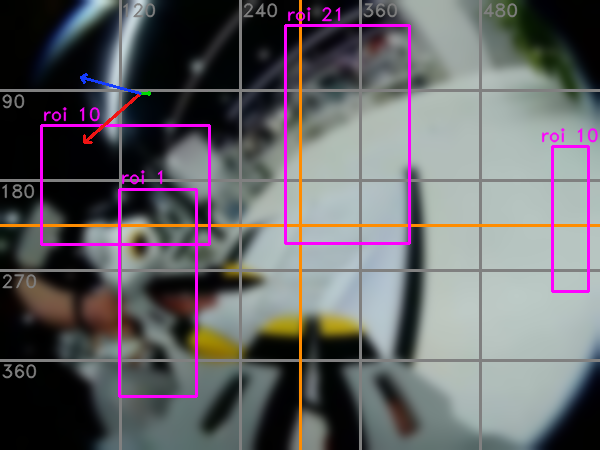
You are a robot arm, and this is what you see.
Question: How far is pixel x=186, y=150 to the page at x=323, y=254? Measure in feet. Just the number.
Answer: 16.6

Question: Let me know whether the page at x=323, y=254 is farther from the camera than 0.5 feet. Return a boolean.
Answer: True

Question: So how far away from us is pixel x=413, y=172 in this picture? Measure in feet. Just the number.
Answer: 0.9

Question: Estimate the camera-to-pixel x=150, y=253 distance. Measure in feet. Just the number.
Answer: 0.5

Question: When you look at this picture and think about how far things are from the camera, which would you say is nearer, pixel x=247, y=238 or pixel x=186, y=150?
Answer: pixel x=247, y=238

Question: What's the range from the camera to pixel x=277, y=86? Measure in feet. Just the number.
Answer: 15.6

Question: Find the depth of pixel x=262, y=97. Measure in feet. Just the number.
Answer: 15.8

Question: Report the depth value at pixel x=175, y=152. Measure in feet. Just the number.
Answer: 12.1

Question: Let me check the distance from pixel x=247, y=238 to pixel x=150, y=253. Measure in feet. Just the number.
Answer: 1.2

